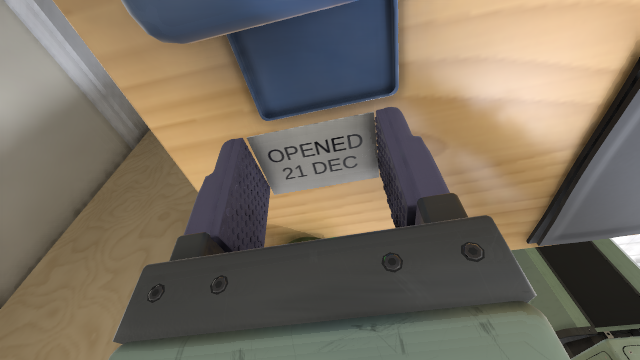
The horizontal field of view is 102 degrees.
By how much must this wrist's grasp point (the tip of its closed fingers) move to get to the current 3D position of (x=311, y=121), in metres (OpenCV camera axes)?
(-0.005, -0.033, 0.073)

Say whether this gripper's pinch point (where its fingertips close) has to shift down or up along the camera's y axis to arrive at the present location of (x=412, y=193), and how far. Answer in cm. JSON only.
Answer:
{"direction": "down", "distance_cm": 1.7}

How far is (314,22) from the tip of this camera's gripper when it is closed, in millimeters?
84

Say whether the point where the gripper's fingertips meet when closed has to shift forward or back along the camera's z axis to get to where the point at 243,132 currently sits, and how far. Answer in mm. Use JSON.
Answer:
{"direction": "forward", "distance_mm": 78}

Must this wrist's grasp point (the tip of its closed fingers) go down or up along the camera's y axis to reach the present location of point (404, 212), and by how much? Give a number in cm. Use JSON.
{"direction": "down", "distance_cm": 2.3}

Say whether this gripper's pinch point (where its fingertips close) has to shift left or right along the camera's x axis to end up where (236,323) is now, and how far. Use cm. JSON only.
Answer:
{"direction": "left", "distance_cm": 1.7}

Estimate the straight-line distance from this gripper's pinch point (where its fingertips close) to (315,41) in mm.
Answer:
79

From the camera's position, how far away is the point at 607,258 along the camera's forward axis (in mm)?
658

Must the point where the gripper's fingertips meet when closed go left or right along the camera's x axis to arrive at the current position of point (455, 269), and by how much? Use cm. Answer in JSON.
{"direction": "right", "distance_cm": 3.1}

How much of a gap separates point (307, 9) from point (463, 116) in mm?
160

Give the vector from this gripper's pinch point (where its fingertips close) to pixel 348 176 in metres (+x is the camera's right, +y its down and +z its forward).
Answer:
(0.017, 0.011, 0.011)

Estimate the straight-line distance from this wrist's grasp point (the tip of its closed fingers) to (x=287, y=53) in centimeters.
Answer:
7.9

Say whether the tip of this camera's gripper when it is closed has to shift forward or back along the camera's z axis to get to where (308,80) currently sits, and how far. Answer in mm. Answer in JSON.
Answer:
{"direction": "forward", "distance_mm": 48}

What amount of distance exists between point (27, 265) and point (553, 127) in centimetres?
96.1

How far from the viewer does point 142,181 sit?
738 mm

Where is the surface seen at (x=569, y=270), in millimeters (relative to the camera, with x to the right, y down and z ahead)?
(626, 227, 658)

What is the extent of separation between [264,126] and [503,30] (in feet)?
0.56

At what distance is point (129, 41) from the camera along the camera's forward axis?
0.16 m

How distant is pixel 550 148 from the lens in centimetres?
22.8

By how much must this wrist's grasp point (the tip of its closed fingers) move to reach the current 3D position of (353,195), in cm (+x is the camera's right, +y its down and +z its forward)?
(3.5, 2.8, 13.1)
